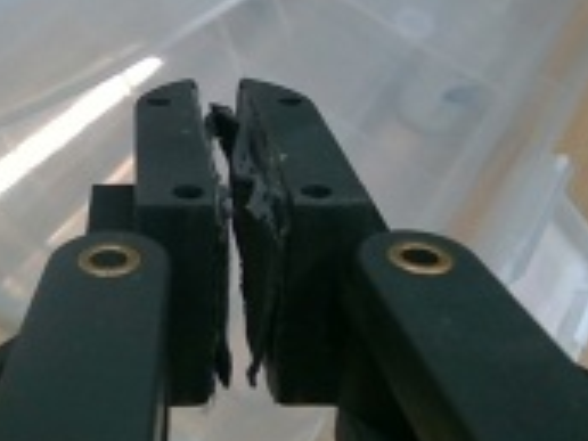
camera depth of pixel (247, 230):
101 mm
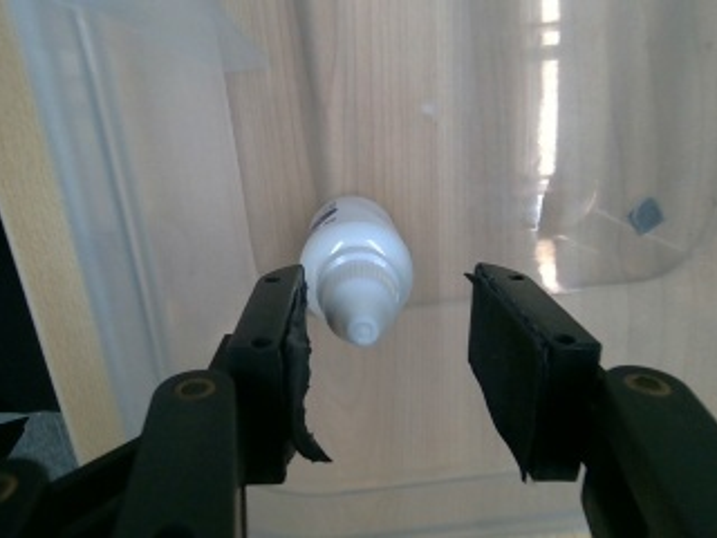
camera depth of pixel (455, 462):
212 mm
